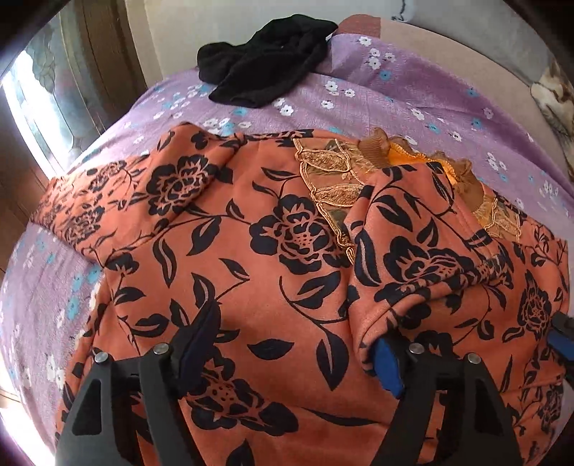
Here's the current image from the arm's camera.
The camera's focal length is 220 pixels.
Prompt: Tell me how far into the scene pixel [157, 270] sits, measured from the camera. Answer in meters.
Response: Around 0.133 m.

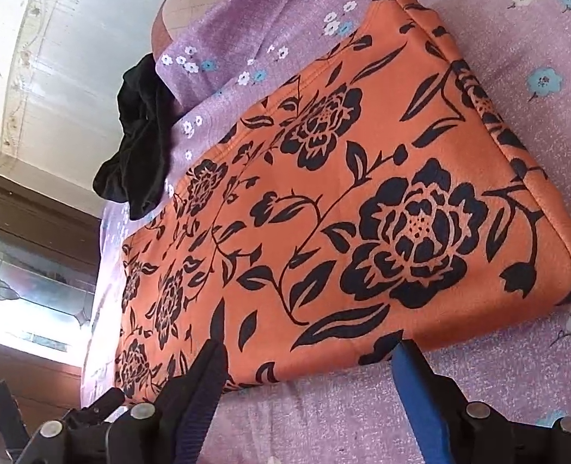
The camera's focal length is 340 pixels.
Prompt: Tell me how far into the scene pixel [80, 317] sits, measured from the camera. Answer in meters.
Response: Around 1.030 m.

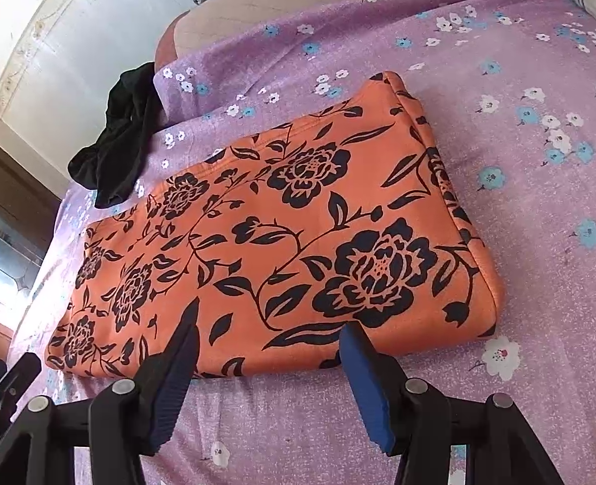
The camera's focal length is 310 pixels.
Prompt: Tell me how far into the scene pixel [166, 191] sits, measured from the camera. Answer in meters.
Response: Around 0.376 m.

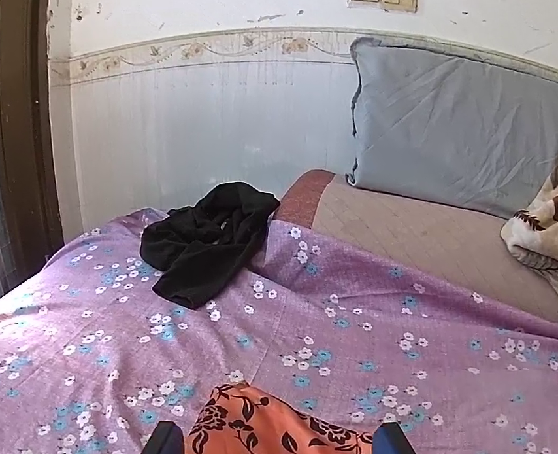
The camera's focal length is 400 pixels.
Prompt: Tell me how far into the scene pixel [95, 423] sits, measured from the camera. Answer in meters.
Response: Around 0.439 m.

